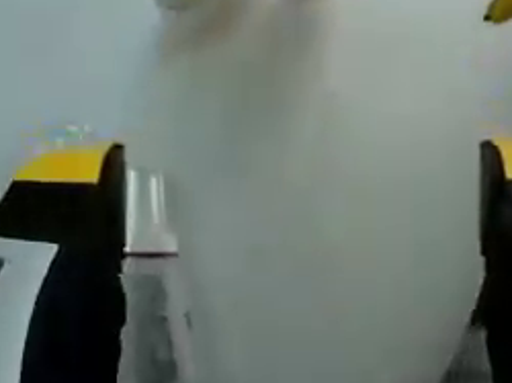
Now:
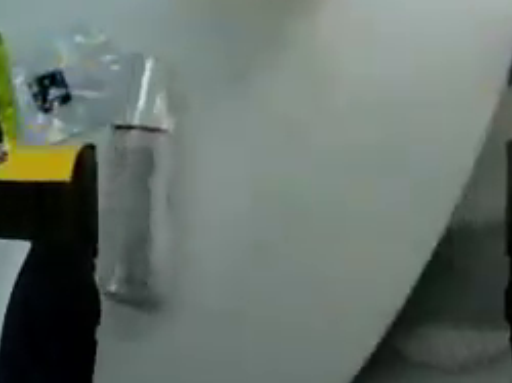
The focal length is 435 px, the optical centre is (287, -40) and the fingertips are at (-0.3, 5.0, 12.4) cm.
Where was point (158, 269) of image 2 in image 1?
out of view
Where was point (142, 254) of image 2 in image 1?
out of view
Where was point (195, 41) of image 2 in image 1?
[186, 129]
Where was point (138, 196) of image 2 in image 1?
[156, 328]
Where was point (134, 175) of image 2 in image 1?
[148, 306]
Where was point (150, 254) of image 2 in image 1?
[178, 381]
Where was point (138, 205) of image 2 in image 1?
[158, 338]
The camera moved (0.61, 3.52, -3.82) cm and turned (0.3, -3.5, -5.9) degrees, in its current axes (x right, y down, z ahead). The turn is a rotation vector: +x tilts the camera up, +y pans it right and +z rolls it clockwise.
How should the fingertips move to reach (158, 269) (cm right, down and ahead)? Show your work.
Match in image 1: out of view, so can't triangulate
Depth: about 14.3 cm
Right of the camera: about -5.4 cm
Down from the camera: about 12.9 cm
Offset = (right, down, depth) - fingertips = (-5.4, 12.9, 14.3) - (-0.3, 5.0, 12.4) = (-5.1, 7.9, 1.9) cm
Between the fingers? no
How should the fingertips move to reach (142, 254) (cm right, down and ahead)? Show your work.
Match in image 1: out of view, so can't triangulate
Depth: about 14.0 cm
Right of the camera: about -5.9 cm
Down from the camera: about 12.0 cm
Offset = (right, down, depth) - fingertips = (-5.9, 12.0, 14.0) - (-0.3, 5.0, 12.4) = (-5.6, 7.0, 1.6) cm
Between the fingers? no
